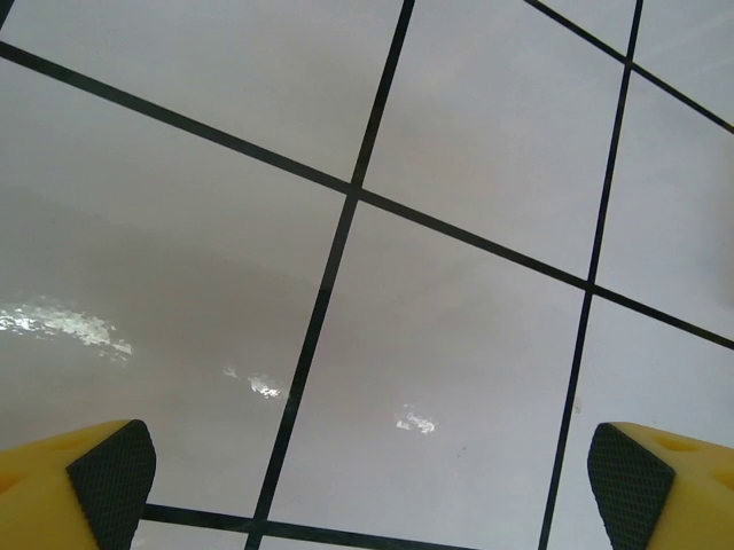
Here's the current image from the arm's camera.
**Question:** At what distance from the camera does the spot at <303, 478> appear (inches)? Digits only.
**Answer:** 5.1

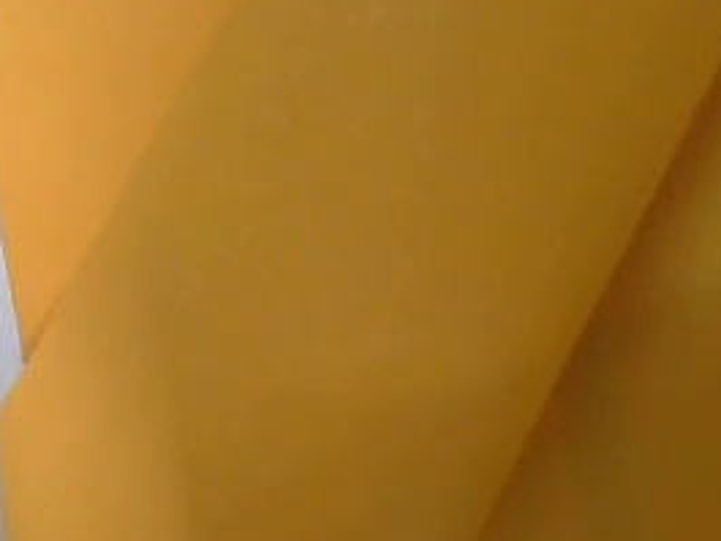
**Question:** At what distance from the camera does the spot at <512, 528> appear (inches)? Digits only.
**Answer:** 3.2

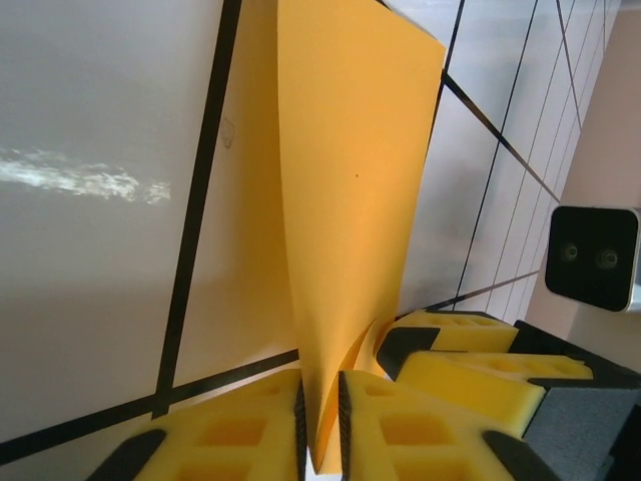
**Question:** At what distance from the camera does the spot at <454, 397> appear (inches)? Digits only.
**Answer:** 4.7

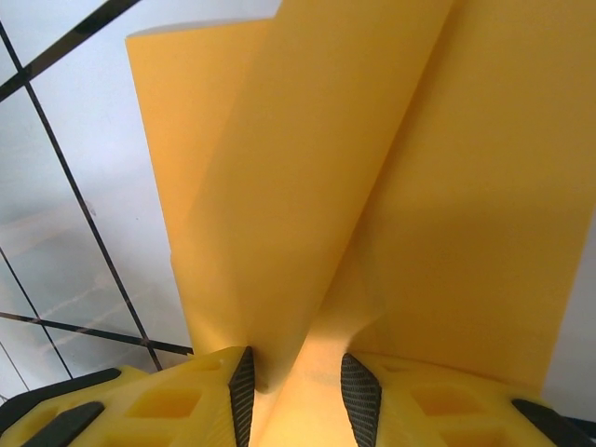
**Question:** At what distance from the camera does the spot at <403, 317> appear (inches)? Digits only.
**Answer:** 3.0

